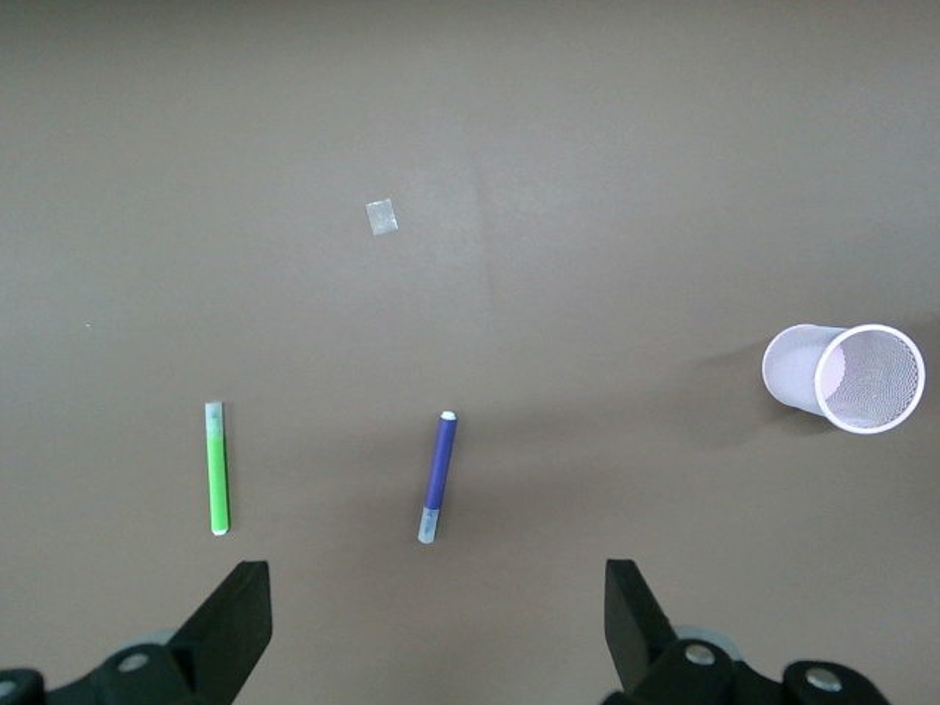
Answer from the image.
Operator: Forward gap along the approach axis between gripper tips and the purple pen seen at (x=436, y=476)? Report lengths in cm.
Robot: Ignoring sideways offset, the purple pen seen at (x=436, y=476) is ahead of the fingertips along the approach axis by 37.2 centimeters.
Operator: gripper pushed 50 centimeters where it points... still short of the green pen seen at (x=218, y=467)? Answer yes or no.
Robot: No.
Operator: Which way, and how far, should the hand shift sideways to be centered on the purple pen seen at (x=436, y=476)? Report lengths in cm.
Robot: The side offset from the fingertips to the purple pen seen at (x=436, y=476) works out to 2.6 centimeters to the left.
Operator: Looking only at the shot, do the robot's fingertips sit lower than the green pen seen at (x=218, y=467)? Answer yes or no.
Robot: Yes.
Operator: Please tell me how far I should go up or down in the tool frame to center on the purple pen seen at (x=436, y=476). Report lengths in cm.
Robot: The TCP, moving up or down in the gripper's own frame to center on the purple pen seen at (x=436, y=476), needs to go 8.3 centimeters down.
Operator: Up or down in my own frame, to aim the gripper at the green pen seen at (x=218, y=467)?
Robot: In the gripper's frame, pointing straight at the green pen seen at (x=218, y=467) requires the gripper to move down.
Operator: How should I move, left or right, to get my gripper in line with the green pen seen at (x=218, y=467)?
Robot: The lateral correction needed for the green pen seen at (x=218, y=467) is to the left.
